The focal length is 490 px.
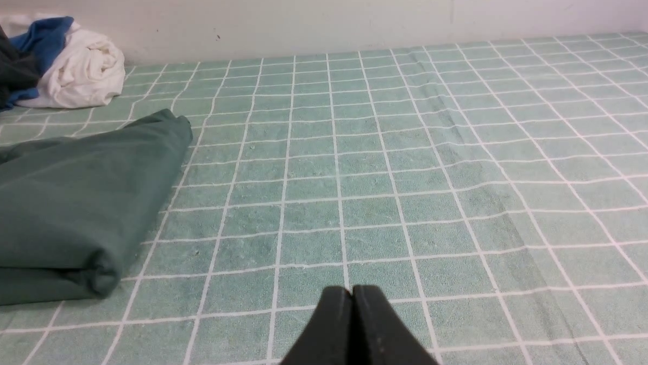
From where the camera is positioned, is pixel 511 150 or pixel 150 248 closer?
pixel 150 248

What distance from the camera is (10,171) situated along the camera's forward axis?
40.5 centimetres

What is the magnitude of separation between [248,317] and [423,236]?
0.141 metres

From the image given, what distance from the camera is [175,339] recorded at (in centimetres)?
30.2

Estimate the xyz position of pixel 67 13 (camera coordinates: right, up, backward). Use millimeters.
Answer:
(-368, 242, -724)

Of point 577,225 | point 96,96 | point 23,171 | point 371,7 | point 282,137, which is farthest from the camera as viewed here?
point 371,7

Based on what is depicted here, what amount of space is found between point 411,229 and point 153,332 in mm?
194

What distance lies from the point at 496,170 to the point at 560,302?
0.159m

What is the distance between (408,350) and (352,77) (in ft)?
1.948

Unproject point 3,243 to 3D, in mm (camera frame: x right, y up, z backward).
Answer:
(-208, -40, -326)

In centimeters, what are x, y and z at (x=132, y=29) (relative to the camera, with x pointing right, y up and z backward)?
(-28.0, 22.4, -73.6)

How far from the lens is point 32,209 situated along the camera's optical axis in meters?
0.344

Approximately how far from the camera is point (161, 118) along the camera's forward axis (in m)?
0.492

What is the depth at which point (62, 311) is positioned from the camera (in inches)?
12.96

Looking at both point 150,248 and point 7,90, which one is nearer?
point 150,248

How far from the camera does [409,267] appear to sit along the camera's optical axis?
33.9 centimetres

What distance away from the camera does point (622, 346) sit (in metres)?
0.273

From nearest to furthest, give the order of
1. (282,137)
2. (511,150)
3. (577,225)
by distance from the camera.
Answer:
(577,225), (511,150), (282,137)

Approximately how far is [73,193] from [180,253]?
9.1 centimetres

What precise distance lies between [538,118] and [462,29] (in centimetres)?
26.7

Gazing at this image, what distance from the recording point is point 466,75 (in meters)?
0.630

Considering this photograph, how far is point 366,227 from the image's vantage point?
380mm

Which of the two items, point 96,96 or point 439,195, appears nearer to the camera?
point 439,195
